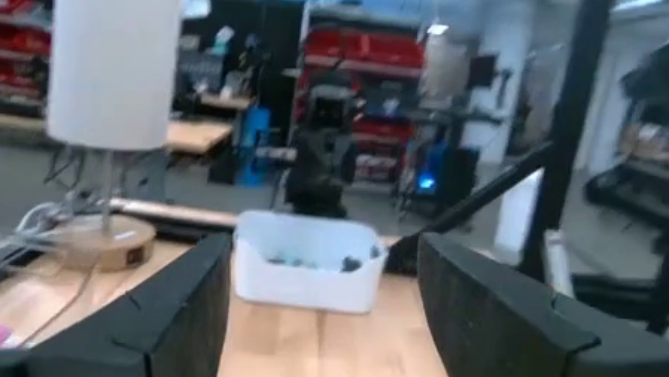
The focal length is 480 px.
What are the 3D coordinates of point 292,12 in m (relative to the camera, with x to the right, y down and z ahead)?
(-0.428, -1.775, 4.793)

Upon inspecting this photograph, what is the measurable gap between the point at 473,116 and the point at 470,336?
4659 millimetres

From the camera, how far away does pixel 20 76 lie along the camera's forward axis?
4592 mm

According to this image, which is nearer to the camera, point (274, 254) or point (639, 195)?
point (274, 254)

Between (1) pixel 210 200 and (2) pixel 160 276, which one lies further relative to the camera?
(1) pixel 210 200

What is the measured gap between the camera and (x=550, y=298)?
0.078 metres

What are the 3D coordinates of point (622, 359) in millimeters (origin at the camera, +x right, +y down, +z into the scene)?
(33, 20, 59)

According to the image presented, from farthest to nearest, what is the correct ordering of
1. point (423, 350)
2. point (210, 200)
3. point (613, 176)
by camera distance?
point (210, 200) > point (613, 176) > point (423, 350)

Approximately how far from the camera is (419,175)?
184.69 inches

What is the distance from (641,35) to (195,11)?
14.044 ft

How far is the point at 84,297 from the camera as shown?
0.549 metres

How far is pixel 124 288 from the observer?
1.932ft

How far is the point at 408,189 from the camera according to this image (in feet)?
15.563

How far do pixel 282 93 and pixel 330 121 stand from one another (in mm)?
4420

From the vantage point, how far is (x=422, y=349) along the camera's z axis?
57.5cm

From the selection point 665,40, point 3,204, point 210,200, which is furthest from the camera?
point 665,40

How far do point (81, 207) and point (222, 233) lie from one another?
0.233m

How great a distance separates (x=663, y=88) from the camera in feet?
14.808

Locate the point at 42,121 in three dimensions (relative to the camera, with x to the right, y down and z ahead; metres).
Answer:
(-1.282, -0.294, 1.980)

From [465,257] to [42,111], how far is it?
93.18 inches

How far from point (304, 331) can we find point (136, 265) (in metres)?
0.262

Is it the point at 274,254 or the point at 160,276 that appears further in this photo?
the point at 274,254

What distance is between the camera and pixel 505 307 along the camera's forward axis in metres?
0.076
